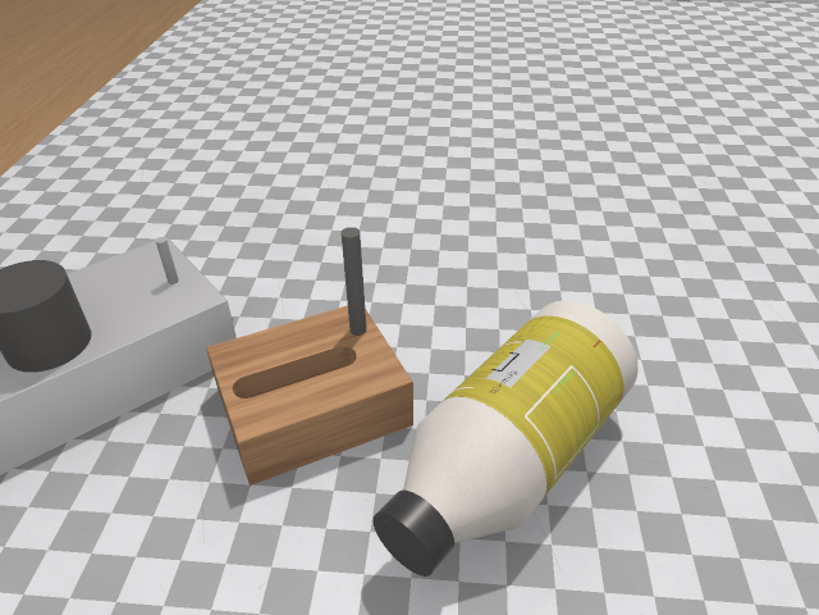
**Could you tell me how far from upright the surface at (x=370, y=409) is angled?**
0°

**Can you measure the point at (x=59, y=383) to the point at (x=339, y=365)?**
0.131 metres

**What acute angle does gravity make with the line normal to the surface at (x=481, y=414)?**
3°

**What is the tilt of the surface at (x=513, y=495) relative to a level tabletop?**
68°

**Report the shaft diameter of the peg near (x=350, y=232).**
0.009 metres

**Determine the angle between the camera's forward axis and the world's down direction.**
50°

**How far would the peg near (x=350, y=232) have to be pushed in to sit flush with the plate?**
0.060 metres

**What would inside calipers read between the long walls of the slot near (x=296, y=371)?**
0.015 metres

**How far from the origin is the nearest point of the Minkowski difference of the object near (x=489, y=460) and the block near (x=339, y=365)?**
0.021 metres

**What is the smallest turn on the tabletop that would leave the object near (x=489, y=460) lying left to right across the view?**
50°

